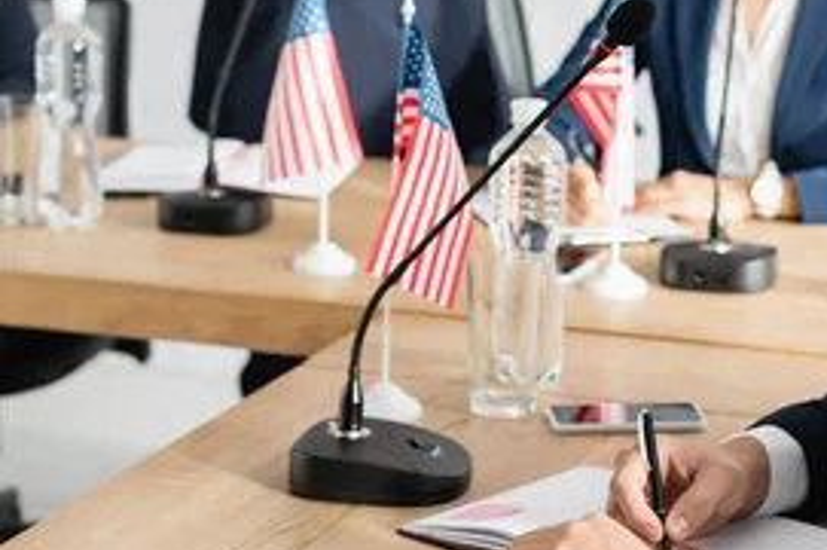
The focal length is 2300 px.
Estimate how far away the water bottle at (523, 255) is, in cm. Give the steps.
Edges: (538, 129), (530, 415)
True size ≈ 27.0 cm
Size in the image = √((538 - 530)² + (415 - 129)²) = 286 px
Depth = focal length · true size / size in the image = 2300 · 27.0 / 286 = 217.1 cm
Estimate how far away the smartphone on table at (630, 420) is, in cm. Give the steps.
Edges: (545, 418), (705, 418)
True size ≈ 14.5 cm
Size in the image = 705 - 545 = 160 px
Depth = focal length · true size / size in the image = 2300 · 14.5 / 160 = 208.4 cm
